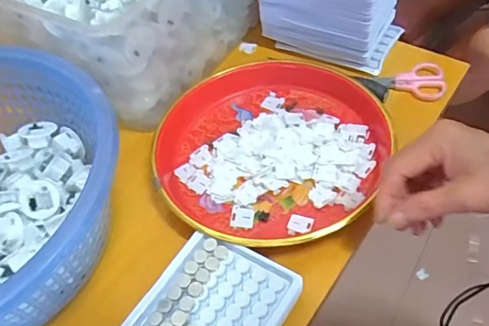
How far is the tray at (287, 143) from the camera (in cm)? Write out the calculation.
Edge pixels: (152, 152), (392, 152)
True span ≈ 23.0 cm
Span in pixels = 392 - 152 = 240 px
Focal length ≈ 460 px
Distance from the camera = focal length * true span / span in pixels = 460 * 23.0 / 240 = 44.1 cm
